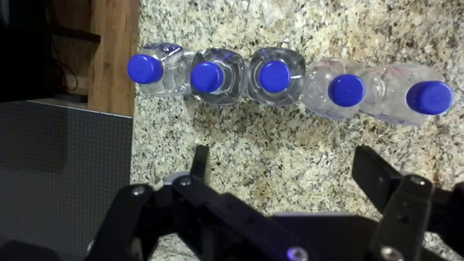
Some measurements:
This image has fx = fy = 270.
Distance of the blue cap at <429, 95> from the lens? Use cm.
23 cm
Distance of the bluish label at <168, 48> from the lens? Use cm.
31 cm
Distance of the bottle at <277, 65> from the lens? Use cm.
25 cm
